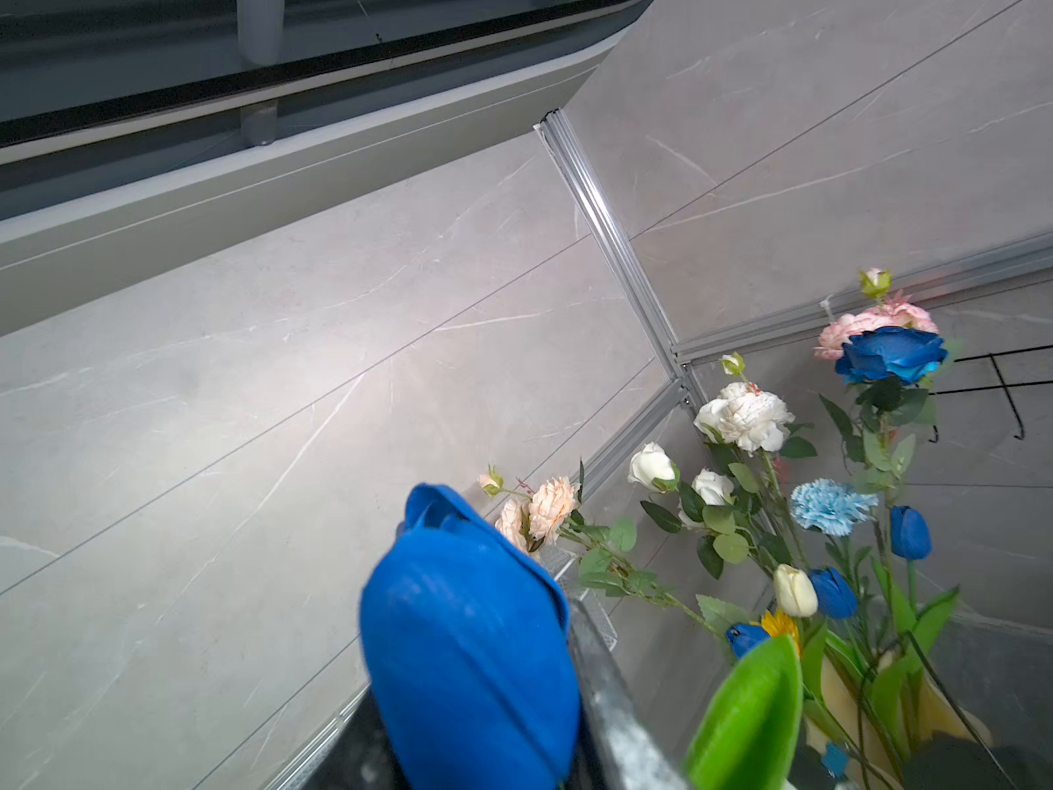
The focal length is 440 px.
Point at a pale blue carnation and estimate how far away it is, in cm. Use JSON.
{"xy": [829, 506], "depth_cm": 42.3}
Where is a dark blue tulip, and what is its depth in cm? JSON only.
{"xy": [909, 528], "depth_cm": 41.3}
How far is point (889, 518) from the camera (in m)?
0.428
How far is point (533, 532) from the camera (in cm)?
50.6
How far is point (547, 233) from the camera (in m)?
0.757
